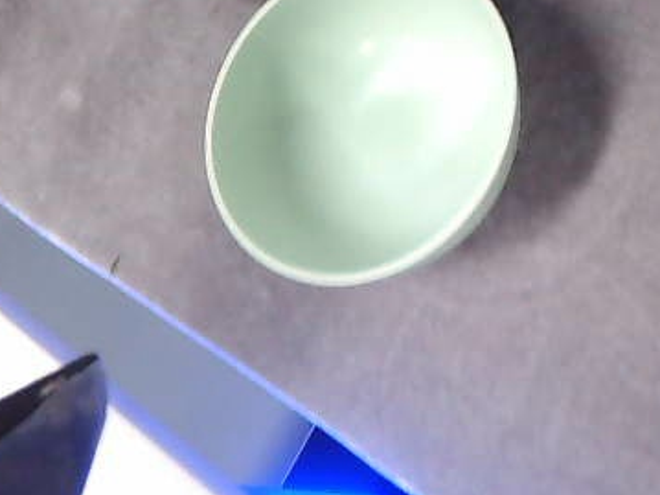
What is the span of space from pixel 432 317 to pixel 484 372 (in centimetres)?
3.3

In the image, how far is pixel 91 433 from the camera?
0.108m

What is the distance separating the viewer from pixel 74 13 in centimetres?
49.1

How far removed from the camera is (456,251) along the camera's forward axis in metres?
0.351

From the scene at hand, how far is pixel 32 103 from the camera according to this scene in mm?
492

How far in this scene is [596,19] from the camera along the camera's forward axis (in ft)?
1.111

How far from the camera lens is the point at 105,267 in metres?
0.441

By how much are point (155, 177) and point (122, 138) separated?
34 mm

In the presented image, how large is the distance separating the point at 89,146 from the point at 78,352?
0.366ft

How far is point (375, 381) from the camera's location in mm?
357

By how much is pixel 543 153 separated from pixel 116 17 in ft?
0.869

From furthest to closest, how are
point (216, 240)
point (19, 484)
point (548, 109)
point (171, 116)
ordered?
point (171, 116), point (216, 240), point (548, 109), point (19, 484)

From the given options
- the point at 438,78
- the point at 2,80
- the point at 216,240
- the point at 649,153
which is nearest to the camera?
the point at 649,153

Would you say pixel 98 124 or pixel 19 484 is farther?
pixel 98 124

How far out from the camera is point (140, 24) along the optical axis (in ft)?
1.529

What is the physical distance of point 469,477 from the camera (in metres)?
0.328

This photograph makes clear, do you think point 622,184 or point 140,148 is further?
point 140,148

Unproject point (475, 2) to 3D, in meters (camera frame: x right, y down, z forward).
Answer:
(0.056, -0.095, 0.314)

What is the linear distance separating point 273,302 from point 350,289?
4.0cm

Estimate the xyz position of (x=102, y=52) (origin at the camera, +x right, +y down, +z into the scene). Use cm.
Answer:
(-12.7, -11.0, 47.4)

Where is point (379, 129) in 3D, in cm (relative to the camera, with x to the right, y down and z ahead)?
(2.3, -5.4, 37.9)

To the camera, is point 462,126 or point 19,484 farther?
point 462,126

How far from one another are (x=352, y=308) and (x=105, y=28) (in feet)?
0.754
